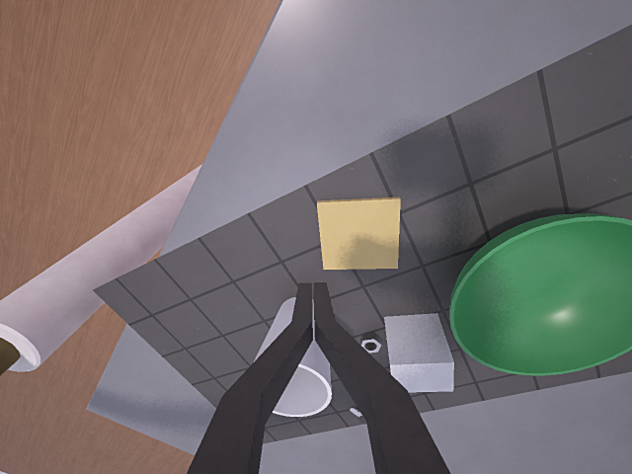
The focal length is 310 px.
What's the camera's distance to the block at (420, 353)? About 26.6cm
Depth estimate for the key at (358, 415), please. About 39.1cm
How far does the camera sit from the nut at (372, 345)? About 32.7cm
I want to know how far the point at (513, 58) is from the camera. About 19.5cm
